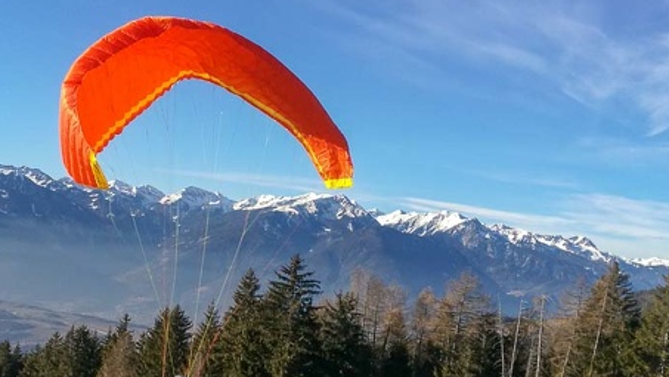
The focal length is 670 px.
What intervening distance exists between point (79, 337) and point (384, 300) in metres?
25.9

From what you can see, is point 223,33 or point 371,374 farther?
point 371,374

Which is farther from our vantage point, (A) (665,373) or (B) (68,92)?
(A) (665,373)

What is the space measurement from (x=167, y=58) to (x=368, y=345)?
4010cm

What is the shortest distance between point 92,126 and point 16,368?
55.2 metres

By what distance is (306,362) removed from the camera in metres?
42.9

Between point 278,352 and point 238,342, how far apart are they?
307cm

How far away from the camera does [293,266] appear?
43988 mm

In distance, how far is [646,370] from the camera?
4550 cm

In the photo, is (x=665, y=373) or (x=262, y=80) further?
(x=665, y=373)

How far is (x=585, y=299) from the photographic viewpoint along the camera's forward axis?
166 ft

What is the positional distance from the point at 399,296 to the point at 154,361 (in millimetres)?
22435

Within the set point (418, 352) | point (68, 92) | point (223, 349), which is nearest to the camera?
point (68, 92)

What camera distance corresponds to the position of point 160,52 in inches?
525

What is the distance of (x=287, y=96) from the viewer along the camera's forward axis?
13729 millimetres

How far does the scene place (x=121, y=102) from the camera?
42.4 ft

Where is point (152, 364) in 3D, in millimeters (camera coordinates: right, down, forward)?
(-13069, 12604, 45893)

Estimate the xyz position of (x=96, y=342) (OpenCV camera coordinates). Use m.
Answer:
(-20.95, 13.46, 55.78)

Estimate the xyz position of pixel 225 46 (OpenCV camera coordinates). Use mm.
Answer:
(-2215, -2827, 13408)

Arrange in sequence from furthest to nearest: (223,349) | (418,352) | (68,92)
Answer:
(418,352) → (223,349) → (68,92)

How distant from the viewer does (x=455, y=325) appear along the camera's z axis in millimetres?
50982

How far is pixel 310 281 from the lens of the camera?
4343 centimetres

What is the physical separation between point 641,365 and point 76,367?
42345 mm
